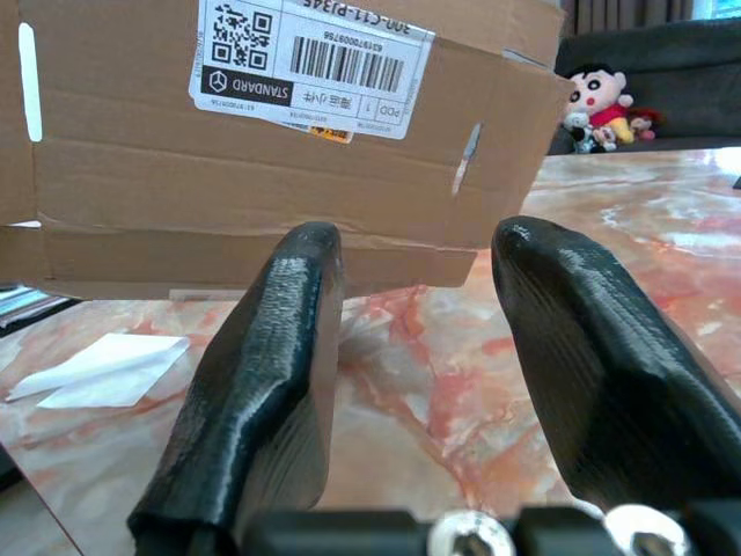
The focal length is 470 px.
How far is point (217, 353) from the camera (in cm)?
6.0
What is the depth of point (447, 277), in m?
0.287
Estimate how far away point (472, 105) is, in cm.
23.1
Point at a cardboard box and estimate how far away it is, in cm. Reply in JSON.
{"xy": [158, 196], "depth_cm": 20.5}
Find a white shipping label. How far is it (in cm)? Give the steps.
Pixel: (307, 63)
Edge pixels: (197, 45), (422, 78)
Size in the image = √((422 − 197)² + (78 − 45)²) = 227 px
Actual size ≈ 9.6 cm
Distance = focal length × actual size / size in the image = 470 × 9.6 / 227 = 19.9 cm
